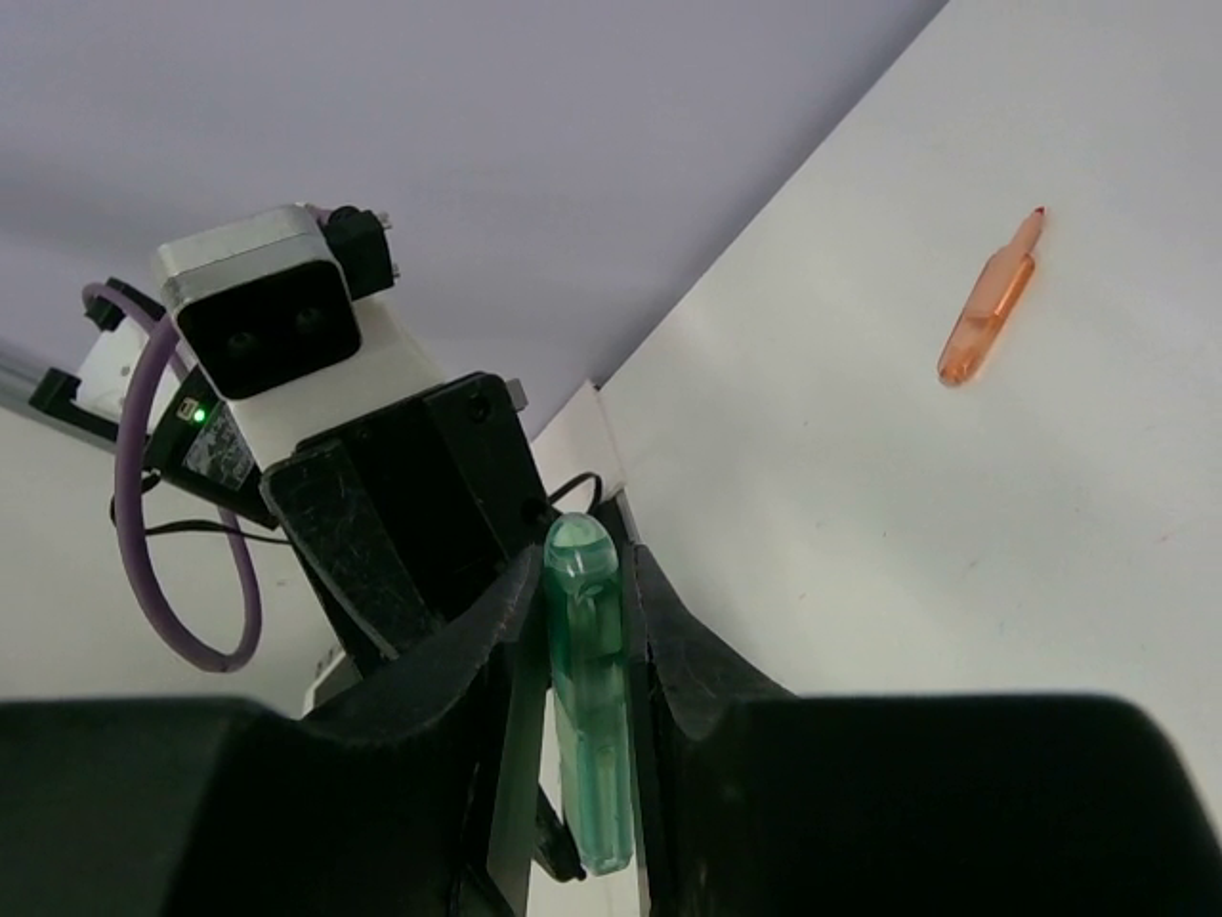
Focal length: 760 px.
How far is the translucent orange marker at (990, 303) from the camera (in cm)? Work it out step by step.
True span ≈ 11.8 cm
Endpoints: (950, 385), (1039, 207)
Span in the image = √((1039 − 950)² + (385 − 207)²) = 199 px
Depth = focal length × true span / span in the image = 760 × 11.8 / 199 = 45.1 cm
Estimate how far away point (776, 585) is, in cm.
46.8
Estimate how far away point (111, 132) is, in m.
0.585
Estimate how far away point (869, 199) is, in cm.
57.4
